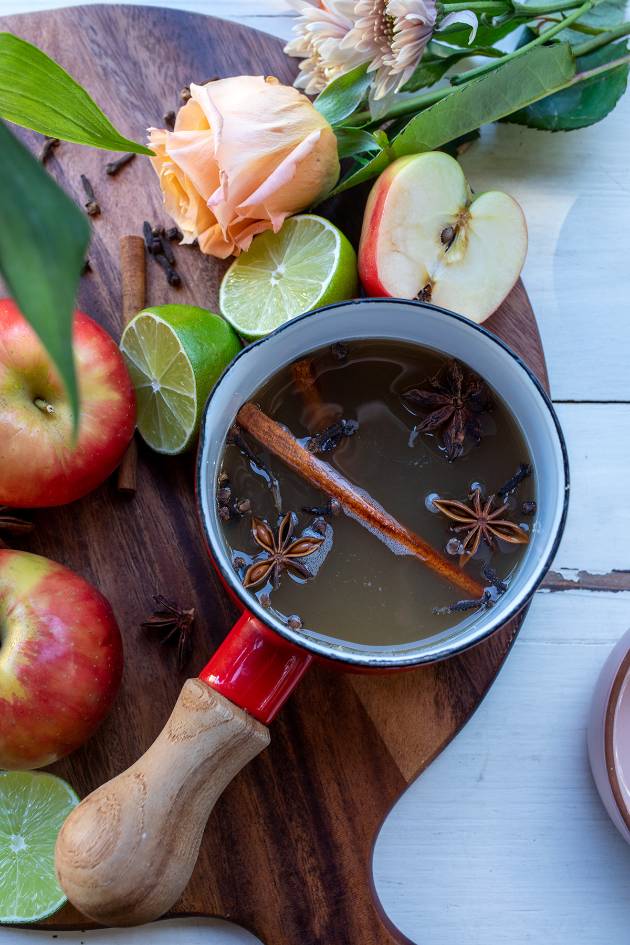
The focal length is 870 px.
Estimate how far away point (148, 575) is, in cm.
34.9
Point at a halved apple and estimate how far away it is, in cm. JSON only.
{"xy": [440, 238], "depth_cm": 33.4}
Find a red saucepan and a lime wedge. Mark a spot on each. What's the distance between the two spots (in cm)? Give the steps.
Red saucepan: at (263, 648), depth: about 29.1 cm
Lime wedge: at (175, 369), depth: about 33.8 cm
Offset across the image: about 10.5 cm
Depth offset = 33.8 - 29.1 = 4.7 cm
Total distance = sqrt(offset across the image^2 + depth offset^2) = sqrt(10.5^2 + 4.7^2) = 11.5 cm
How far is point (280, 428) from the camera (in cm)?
32.7
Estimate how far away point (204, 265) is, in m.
0.366
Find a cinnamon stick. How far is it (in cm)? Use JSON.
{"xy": [129, 312], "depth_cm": 35.9}
